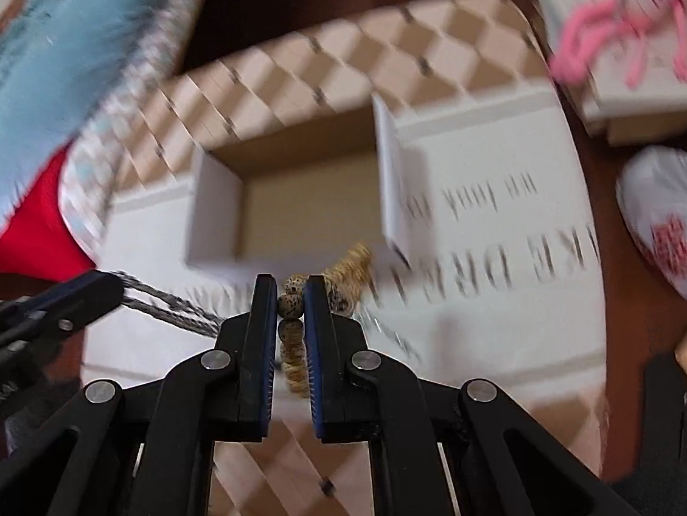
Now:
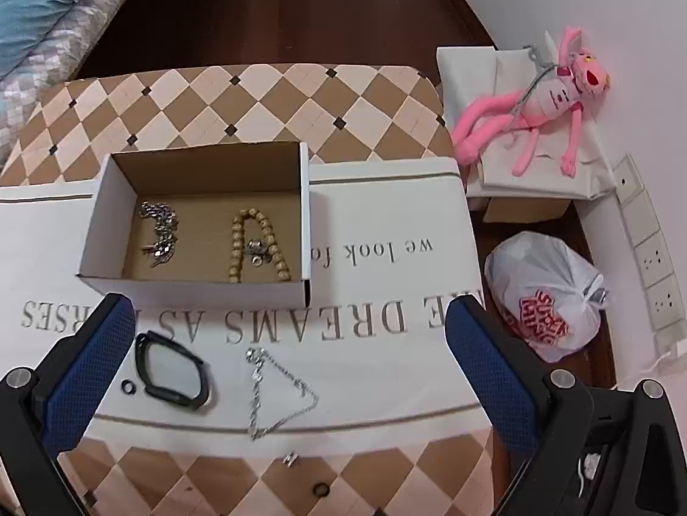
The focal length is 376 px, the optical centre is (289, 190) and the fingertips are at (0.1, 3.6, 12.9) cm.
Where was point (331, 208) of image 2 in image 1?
[426, 157]
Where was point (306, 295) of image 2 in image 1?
[399, 254]
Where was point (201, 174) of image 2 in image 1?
[291, 147]
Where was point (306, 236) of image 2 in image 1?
[390, 195]
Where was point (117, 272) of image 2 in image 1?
[228, 254]
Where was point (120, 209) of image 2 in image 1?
[223, 195]
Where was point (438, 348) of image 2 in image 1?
[544, 296]
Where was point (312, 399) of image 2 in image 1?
[417, 360]
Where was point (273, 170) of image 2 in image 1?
[357, 131]
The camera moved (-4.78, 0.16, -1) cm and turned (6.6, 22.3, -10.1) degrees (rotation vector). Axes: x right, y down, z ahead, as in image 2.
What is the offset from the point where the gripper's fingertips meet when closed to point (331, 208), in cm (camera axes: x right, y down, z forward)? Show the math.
Same point in image 1: (426, 157)
Lens distortion: too large to triangulate
Depth by eye ≈ 35.2 cm
Right of the camera = (x - centre x) × depth / focal length = (331 - 289) × 35.2 / 376 = 3.9 cm
Down from the camera = (y - centre y) × depth / focal length = (208 - 190) × 35.2 / 376 = 1.7 cm
Offset = (right, down, depth) - fingertips = (3.9, 1.7, 35.2) - (0.1, 3.6, 12.9) = (3.8, -1.9, 22.3) cm
Between the fingers? no
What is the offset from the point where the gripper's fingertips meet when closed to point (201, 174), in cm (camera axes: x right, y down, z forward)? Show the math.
Same point in image 1: (291, 147)
Lens distortion: small
Corrected for the turn = (291, 147) rotated by (-6.6, -22.3, 10.1) degrees = (143, 177)
Parallax in x = 143 - 201 = -58 px
Pixels from centre = 143 - 289 = -146 px
Depth = (focal length × move right - pixels from centre × move ahead) / parallax = (376 × (-4.78) - (-146) × (-1)) / (-58) = (-1797.28 - 146) / (-58) = -1943.28 / (-58) = 33.5 cm
Right of the camera ≈ -8.1 cm
Down from the camera ≈ -1.4 cm
Offset = (right, down, depth) - fingertips = (-8.1, -1.4, 33.5) - (0.1, 3.6, 12.9) = (-8.2, -5.0, 20.6) cm
Between the fingers? no
